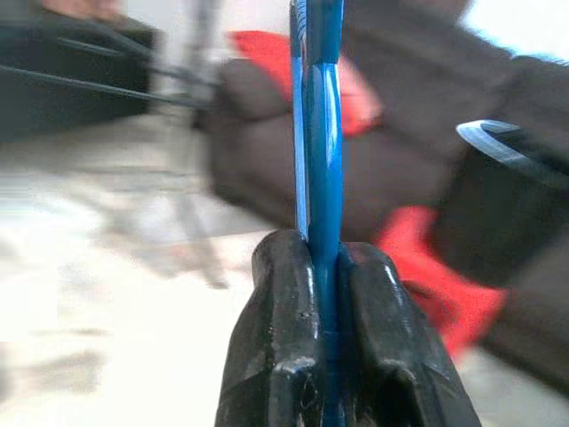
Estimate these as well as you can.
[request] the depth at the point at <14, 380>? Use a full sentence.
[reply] From where the picture was taken, the point at <14, 380> is about 819 mm away.
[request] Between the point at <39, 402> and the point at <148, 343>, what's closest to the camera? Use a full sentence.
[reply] The nearer to the camera, of the point at <39, 402> and the point at <148, 343>, is the point at <39, 402>.
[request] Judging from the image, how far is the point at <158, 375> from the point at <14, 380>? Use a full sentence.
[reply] The point at <158, 375> and the point at <14, 380> sit about 311 mm from each other.
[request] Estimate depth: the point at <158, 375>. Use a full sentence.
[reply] In camera coordinates, the point at <158, 375> has a depth of 903 mm.
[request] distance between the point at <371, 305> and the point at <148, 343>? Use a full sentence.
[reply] Between the point at <371, 305> and the point at <148, 343>, the distance is 1027 mm.
